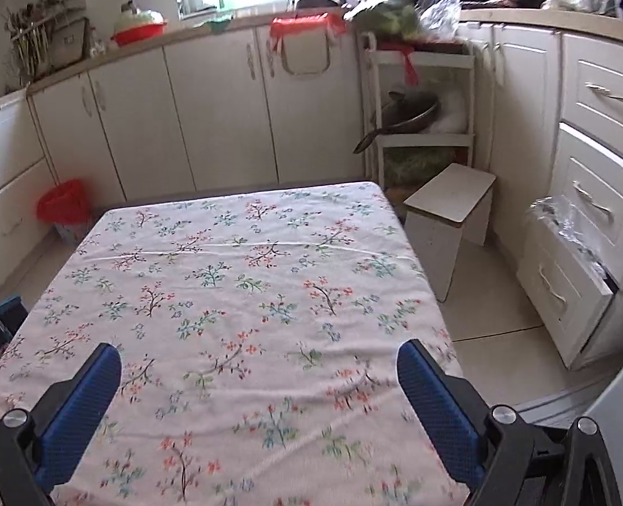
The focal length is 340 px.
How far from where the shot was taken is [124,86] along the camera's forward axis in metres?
1.13

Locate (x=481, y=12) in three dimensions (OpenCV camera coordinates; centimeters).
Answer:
(56.9, -73.5, 77.1)

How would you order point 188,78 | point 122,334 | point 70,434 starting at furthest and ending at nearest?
point 188,78
point 122,334
point 70,434

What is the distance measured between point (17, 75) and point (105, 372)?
2.31 m

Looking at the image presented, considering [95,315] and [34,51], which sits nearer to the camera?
[95,315]

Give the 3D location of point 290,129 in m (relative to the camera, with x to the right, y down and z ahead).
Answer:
(-0.074, -0.493, 1.297)

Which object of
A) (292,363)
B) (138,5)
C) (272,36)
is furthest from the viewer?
(138,5)

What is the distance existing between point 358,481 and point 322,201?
1.336ft

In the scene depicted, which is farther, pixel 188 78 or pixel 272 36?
pixel 188 78

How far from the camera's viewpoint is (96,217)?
4.789ft

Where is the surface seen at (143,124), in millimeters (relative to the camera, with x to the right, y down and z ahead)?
(-697, -554, 1244)

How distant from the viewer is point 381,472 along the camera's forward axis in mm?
198

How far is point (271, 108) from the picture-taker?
124.4 cm

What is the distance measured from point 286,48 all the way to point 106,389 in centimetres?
117.4

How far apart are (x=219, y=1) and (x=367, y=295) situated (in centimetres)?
182.1

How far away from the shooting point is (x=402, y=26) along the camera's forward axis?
2.812ft

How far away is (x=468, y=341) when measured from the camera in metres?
0.80

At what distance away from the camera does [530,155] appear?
767 millimetres

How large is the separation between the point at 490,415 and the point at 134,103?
1.51m

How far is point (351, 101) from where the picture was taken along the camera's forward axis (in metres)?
1.23

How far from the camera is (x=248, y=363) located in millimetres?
290

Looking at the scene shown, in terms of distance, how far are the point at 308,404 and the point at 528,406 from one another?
676 millimetres

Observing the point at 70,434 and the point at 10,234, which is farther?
the point at 10,234
